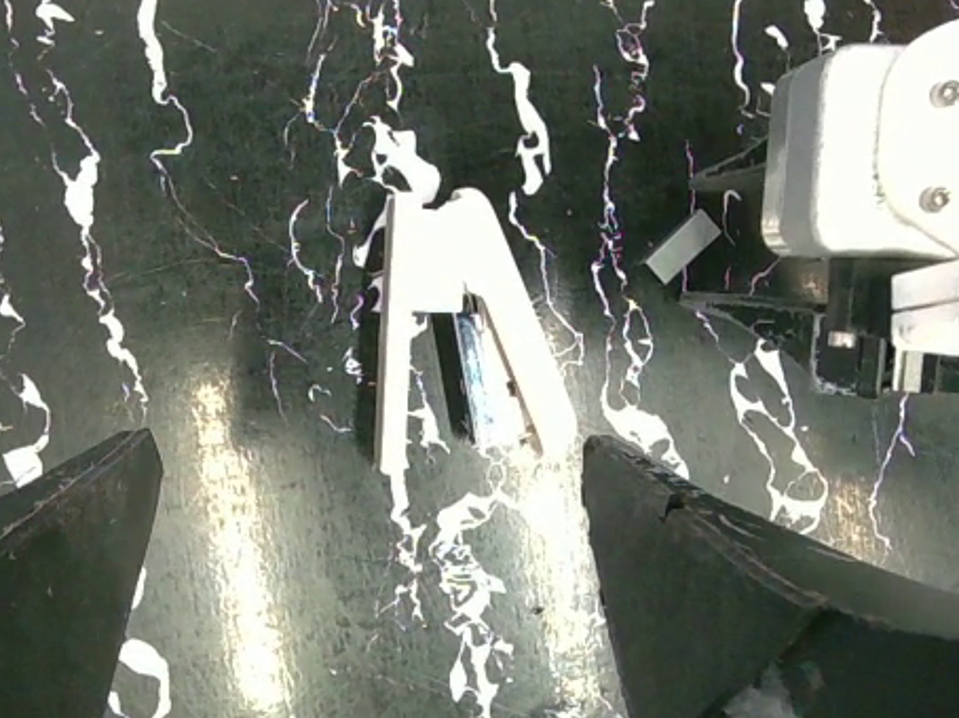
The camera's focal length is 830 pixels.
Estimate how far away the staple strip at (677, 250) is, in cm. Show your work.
Real span ~ 3.3 cm
Edge pixels: (654, 274), (711, 217)
Span in the image = sqrt((711 - 654)**2 + (274 - 217)**2) = 81 px
Distance = focal length * real span / span in the image = 830 * 3.3 / 81 = 33.8 cm
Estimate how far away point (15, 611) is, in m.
0.093
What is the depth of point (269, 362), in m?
0.326
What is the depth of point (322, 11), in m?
0.323
